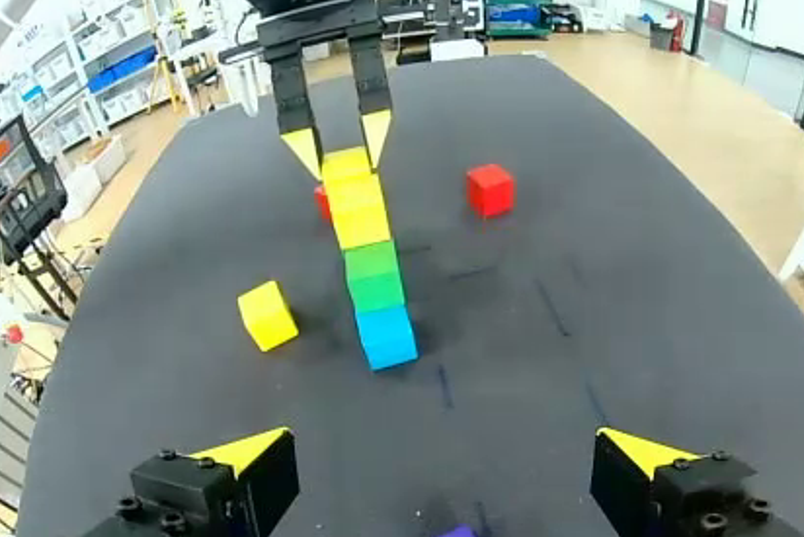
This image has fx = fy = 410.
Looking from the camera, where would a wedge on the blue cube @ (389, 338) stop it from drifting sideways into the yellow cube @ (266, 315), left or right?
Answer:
Left.
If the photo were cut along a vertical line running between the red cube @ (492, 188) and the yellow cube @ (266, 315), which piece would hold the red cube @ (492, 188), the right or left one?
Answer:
Right.
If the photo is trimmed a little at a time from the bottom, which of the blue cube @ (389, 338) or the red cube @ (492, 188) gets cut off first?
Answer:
The blue cube.
